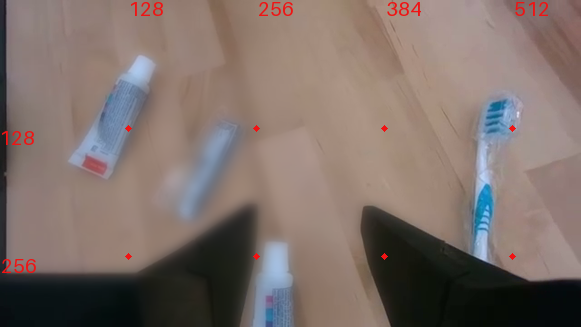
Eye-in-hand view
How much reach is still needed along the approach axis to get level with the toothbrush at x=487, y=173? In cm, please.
9.6 cm
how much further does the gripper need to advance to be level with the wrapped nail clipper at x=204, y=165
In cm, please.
11.0 cm
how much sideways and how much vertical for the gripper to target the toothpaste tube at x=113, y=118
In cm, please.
Left by 14.8 cm, up by 1.0 cm
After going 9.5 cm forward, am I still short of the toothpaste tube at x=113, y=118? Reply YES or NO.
YES
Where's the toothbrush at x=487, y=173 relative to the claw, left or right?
Right
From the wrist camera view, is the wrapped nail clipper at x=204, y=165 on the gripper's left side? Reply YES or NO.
YES
